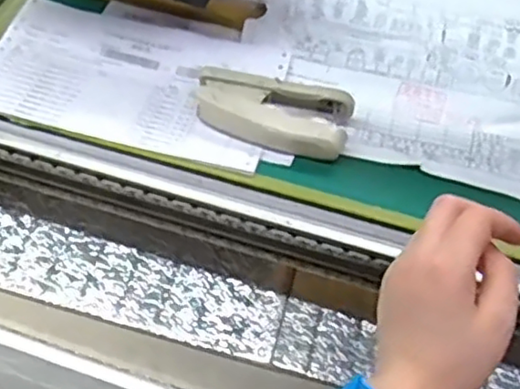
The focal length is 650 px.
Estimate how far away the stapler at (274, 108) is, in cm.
49.9
